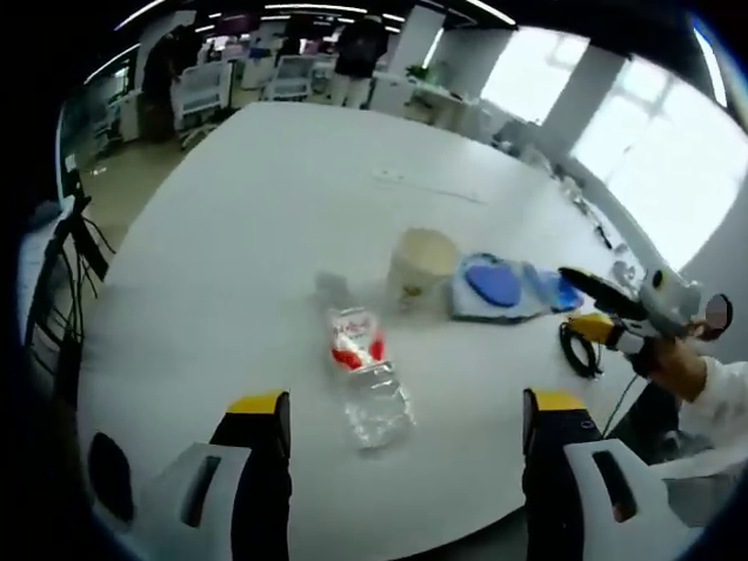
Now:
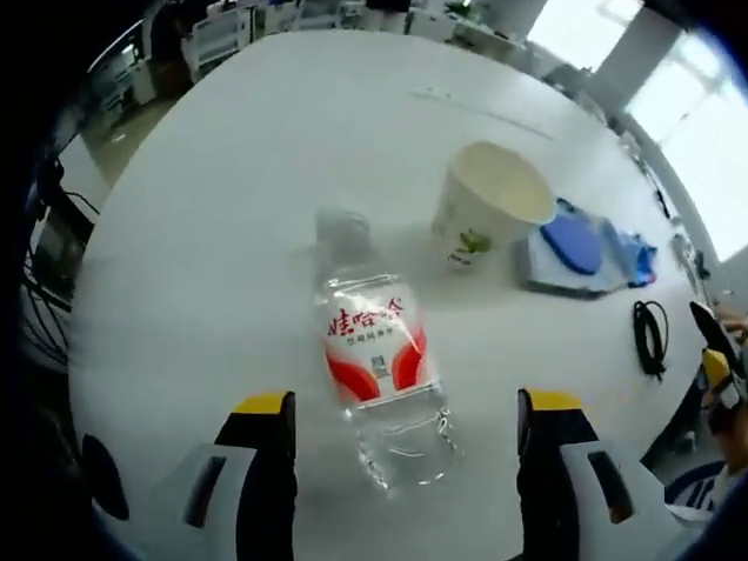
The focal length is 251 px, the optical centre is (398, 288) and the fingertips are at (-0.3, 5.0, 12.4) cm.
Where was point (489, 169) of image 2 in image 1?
[420, 246]
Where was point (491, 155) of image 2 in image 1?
[421, 236]
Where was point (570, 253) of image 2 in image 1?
[490, 292]
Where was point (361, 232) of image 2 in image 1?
[342, 285]
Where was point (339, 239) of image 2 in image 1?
[330, 289]
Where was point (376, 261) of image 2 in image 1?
[353, 301]
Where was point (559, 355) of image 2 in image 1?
[486, 362]
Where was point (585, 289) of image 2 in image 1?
[504, 317]
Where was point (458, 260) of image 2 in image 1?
[403, 301]
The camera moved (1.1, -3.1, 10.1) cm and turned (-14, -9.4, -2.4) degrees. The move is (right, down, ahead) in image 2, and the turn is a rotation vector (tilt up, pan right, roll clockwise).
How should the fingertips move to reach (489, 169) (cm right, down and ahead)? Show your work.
Match in image 1: (420, 246)
Lens distortion: too large to triangulate
Estimated depth ≈ 13.3 cm
Right of the camera ≈ 5.6 cm
Down from the camera ≈ -7.2 cm
Offset = (right, down, depth) - fingertips = (5.6, -7.2, 13.3) - (-0.3, 5.0, 12.4) = (5.9, -12.2, 0.9) cm
Between the fingers? no
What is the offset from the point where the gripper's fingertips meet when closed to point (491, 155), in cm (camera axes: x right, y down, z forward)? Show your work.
Match in image 1: (421, 236)
Lens distortion: too large to triangulate
Estimated depth ≈ 13.6 cm
Right of the camera ≈ 5.9 cm
Down from the camera ≈ -8.5 cm
Offset = (right, down, depth) - fingertips = (5.9, -8.5, 13.6) - (-0.3, 5.0, 12.4) = (6.2, -13.5, 1.2) cm
Between the fingers? no
